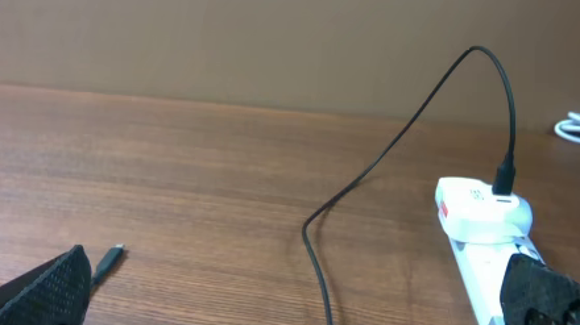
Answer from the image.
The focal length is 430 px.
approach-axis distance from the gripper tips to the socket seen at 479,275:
170 millimetres
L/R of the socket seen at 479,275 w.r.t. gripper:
right
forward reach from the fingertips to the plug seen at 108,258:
190 millimetres
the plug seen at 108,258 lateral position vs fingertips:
left by 152 millimetres
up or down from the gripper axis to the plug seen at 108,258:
down
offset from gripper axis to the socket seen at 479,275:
right by 136 millimetres / down by 169 millimetres
